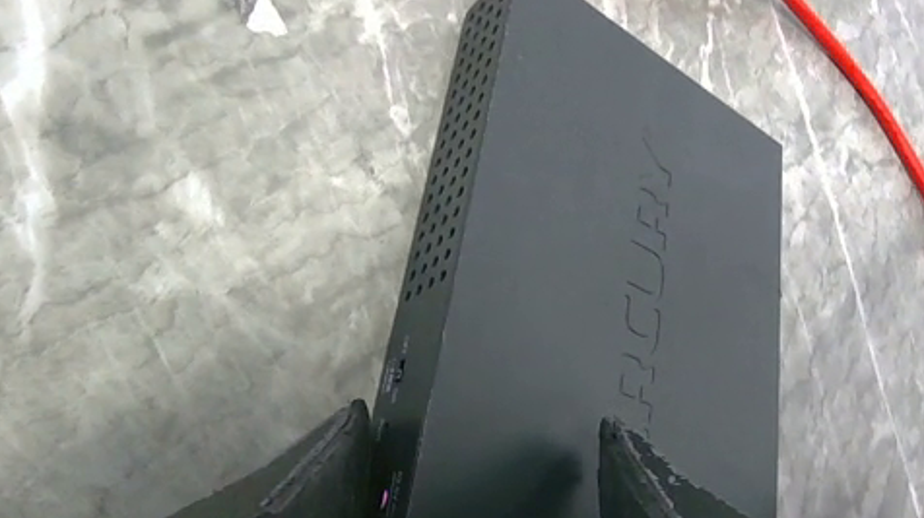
Question: What's the fingertip-to-target distance if the target is the switch at (579, 357)? Tell me briefly.
Answer: The gap between the jaw tips and the switch at (579, 357) is about 2.6 cm.

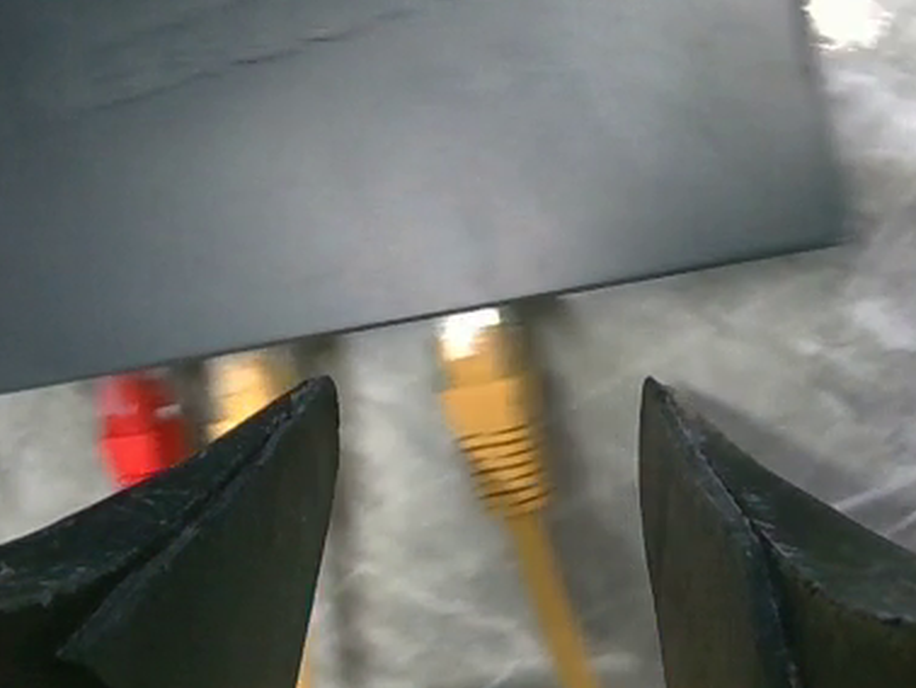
Question: What's the fingertip-to-target distance if the target is the red plug at (134, 425)? Tell me briefly.
Answer: The gap between the jaw tips and the red plug at (134, 425) is about 7.1 cm.

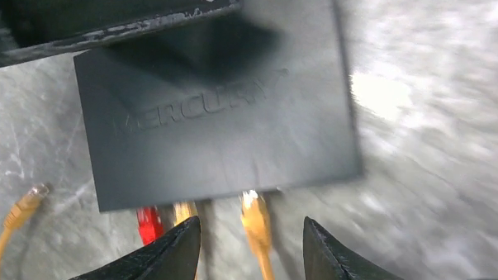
Question: What's the fingertip-to-target distance if the target is the switch at (214, 113)? Tell me briefly.
Answer: The gap between the jaw tips and the switch at (214, 113) is about 6.1 cm.

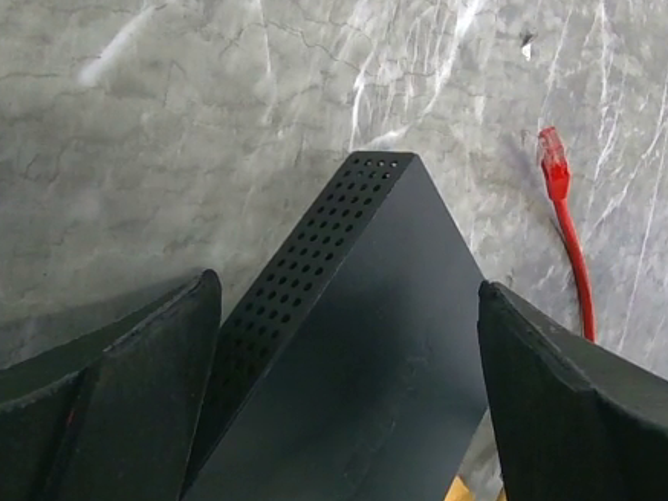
Question: What's the fingertip-to-target distance if the target is the switch at (343, 416)? Tell me briefly.
Answer: The gap between the jaw tips and the switch at (343, 416) is about 3.5 cm.

